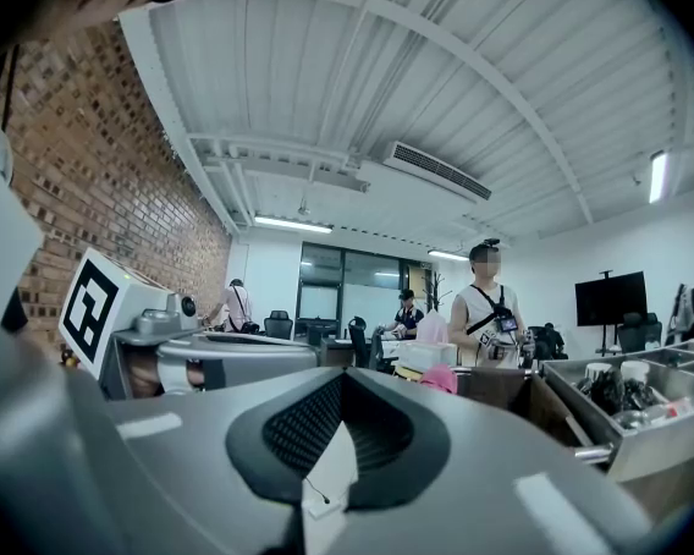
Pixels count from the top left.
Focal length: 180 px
- sensor-to-spot at (507, 175) distance: 1.93 metres
- more distant: the spot at (471, 198) or the spot at (402, 95): The spot at (471, 198)
- camera-to-spot at (330, 177) distance: 2.62 metres
- the spot at (422, 115) depth value: 1.53 metres
- distance from camera to the spot at (494, 161): 1.82 metres
- distance camera to the spot at (424, 149): 1.97 metres
- direct distance the spot at (402, 95)–the spot at (507, 175): 1.89 metres
